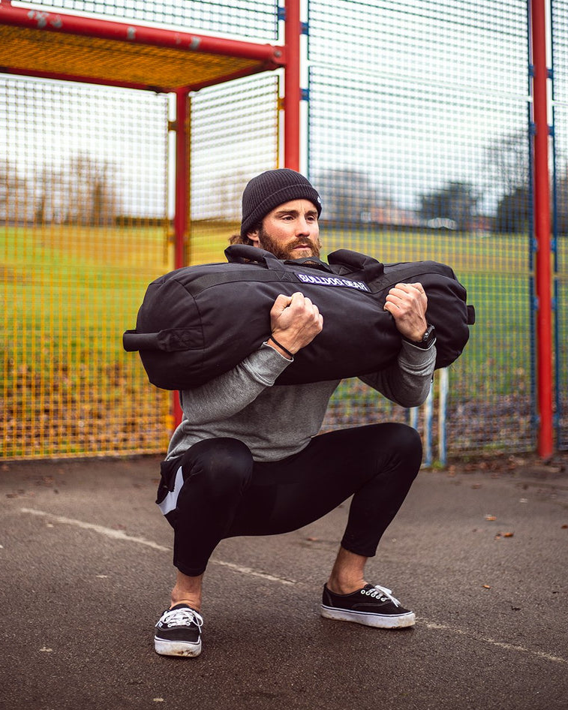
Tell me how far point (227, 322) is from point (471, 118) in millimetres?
4806

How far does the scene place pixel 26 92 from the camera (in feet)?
20.6

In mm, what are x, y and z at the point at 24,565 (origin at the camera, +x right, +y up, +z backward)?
(-1200, -973, -3986)

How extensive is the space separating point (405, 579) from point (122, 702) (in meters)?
1.68

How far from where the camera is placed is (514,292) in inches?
283

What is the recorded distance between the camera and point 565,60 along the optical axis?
7240 mm

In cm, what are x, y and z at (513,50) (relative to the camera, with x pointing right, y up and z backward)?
(185, 245, -700)

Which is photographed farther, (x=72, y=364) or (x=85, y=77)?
(x=72, y=364)

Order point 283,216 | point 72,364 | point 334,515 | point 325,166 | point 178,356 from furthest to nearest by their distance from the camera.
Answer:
1. point 72,364
2. point 325,166
3. point 334,515
4. point 283,216
5. point 178,356

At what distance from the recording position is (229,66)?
6242mm

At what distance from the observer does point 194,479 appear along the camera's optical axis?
280 cm

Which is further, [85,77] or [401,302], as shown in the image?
[85,77]

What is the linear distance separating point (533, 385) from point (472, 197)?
1.63 meters

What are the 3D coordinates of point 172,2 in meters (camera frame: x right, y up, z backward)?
(-0.74, 2.32, -5.70)

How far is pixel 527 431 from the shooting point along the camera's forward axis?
717 cm

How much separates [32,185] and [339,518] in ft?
11.4

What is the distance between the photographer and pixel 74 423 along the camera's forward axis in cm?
701

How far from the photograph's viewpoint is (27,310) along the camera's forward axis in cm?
692

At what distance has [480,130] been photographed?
22.7ft

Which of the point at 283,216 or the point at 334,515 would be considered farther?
the point at 334,515

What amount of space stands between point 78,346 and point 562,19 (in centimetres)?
493

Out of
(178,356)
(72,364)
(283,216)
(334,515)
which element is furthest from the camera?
(72,364)

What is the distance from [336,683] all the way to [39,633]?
1.11 m
